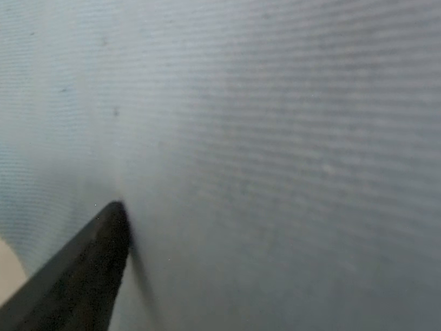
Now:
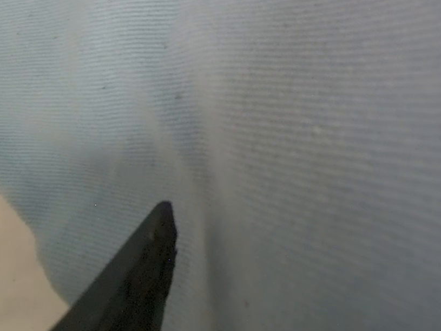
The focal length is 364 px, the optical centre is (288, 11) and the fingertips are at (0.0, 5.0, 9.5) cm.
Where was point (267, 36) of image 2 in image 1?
[244, 33]
